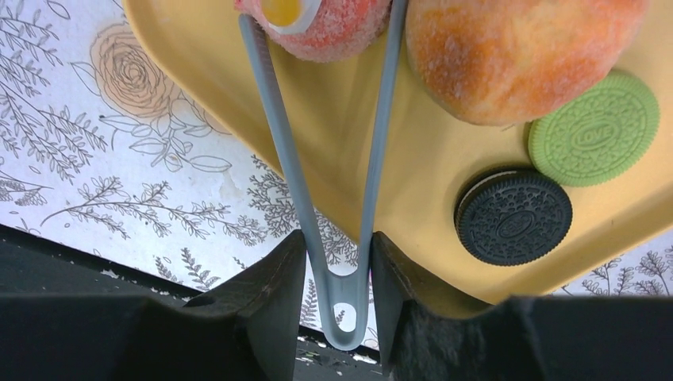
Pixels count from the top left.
> If I push the yellow tray at (206, 63) from its left side, will it move away from the centre or toward the centre of the photo?
a. toward the centre b. away from the centre
a
> From the camera's viewpoint, would 'go right of the pink sugared doughnut' be a good hint for finding the black cookie at (513, 216)?
a. yes b. no
a
> Is it untrue that the pink sugared doughnut is not left of the green cookie at (594, 128)?
a. yes b. no
a
> Trimming the picture strip by strip from its top, does the black cookie at (513, 216) survive longer than the pink sugared doughnut?
a. no b. yes
b
> If the camera were focused on the black cookie at (513, 216), would switching to the brown bun mean focusing nearer?
a. yes b. no
a
> Suppose the black cookie at (513, 216) and the brown bun were aligned directly in front of the lens, one behind the other. Which would hide the other, the brown bun or the black cookie at (513, 216)?
a. the brown bun b. the black cookie
a
